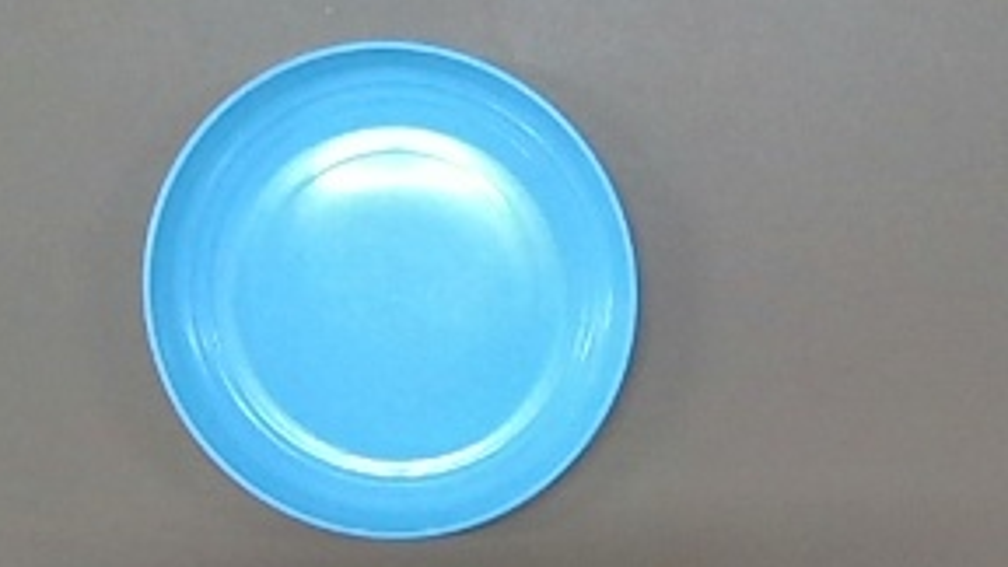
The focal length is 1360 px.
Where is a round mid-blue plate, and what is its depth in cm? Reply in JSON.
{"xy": [386, 264], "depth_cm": 56.1}
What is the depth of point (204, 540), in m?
0.587
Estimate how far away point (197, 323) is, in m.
0.556
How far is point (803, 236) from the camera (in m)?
0.563
